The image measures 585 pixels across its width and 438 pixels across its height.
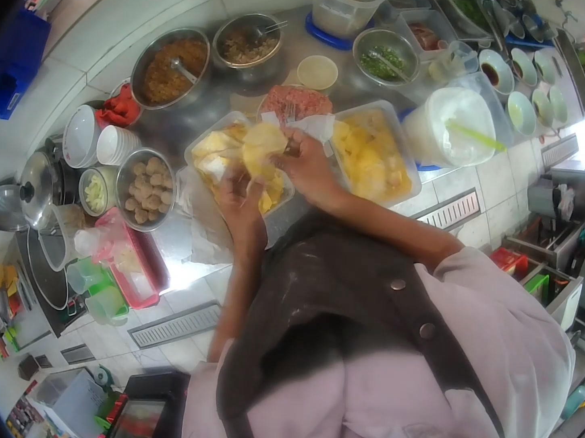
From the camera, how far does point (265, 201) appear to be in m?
0.563

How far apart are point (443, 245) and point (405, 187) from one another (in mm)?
246

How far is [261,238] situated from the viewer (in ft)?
1.306

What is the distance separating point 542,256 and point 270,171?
1962 millimetres

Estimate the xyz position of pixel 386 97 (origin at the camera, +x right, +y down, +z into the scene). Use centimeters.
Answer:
(23.2, -32.2, 55.5)

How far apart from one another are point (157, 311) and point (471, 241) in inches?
103.37

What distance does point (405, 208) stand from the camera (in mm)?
1479

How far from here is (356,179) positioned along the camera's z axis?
0.542 meters

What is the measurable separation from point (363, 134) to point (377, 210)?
260mm

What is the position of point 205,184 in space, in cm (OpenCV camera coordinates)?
(-20.3, -7.9, 54.5)

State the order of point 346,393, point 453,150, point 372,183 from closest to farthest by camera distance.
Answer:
point 346,393 → point 453,150 → point 372,183

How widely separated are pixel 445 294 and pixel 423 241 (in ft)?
0.551

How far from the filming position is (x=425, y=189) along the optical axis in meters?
1.492

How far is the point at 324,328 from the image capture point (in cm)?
21.9

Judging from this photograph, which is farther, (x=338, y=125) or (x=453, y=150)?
(x=338, y=125)

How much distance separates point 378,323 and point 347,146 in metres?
0.438

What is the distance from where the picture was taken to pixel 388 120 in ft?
1.726

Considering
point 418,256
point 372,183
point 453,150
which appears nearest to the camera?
point 418,256

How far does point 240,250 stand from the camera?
1.262 ft

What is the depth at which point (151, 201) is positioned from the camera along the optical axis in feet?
1.732

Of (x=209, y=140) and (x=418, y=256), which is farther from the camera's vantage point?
(x=209, y=140)

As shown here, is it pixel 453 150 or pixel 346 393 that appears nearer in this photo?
pixel 346 393

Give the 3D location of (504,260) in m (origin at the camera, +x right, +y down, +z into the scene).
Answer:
(1.474, 0.292, 1.250)
